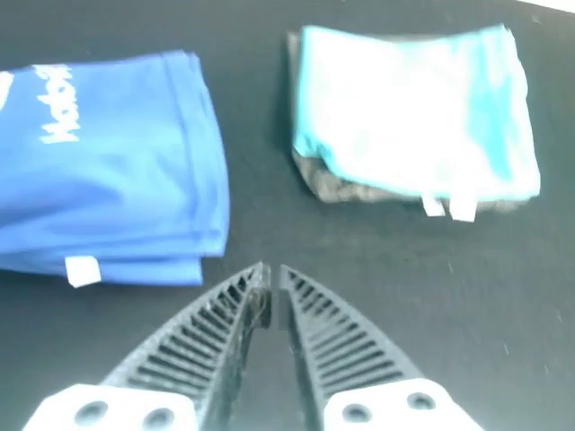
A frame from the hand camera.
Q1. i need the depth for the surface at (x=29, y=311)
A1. I'd estimate 0.234 m.

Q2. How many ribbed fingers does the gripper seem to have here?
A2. Two fingers

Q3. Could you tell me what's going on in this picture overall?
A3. Folded fabric items lie on a dark surface: a blue one with white lettering on the left, and a bright teal one resting on a grey one at the upper right. Two dark ribbed gripper fingers with white mounts reach in from the bottom. Small white tags stick out from the edges of the fabric.

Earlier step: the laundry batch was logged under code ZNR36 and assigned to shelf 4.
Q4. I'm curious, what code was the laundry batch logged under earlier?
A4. The laundry batch was logged under code ZNR36.

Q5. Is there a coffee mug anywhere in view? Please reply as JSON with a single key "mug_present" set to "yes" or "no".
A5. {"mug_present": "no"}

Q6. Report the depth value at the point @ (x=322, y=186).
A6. Close to 0.282 m.

